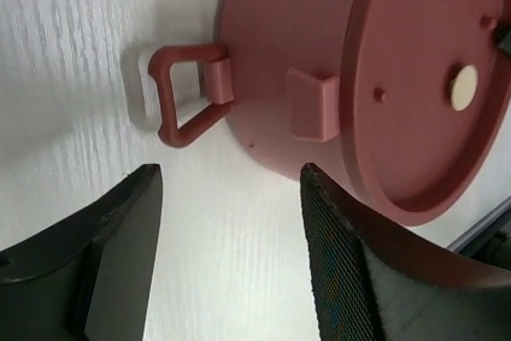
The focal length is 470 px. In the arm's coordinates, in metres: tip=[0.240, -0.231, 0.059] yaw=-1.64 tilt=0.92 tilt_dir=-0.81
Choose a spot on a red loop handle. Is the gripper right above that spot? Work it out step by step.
Red loop handle: pixel (174, 135)
Going straight down, the gripper lands at: (147, 142)
Gap right in the picture: about 0.003 m
Gap up in the picture: about 0.006 m
Picture right, in the arm's axes = (cos(yaw), sin(yaw)) = (cos(-1.64), sin(-1.64)) = (-0.069, -0.998)
Picture up, in the arm's axes = (-sin(yaw), cos(yaw)) = (0.998, -0.069)
Move = gap right * picture right + gap up * picture up = 0.003 * (-0.069, -0.998) + 0.006 * (0.998, -0.069) = (0.006, -0.003) m
Goal = tip + move = (0.240, -0.231) + (0.006, -0.003) = (0.246, -0.234) m
Distance to move = sqrt(0.006^2 + (-0.003)^2) = 0.007 m
Lined up (within 0.02 m)? 0.007 < 0.02, so yes
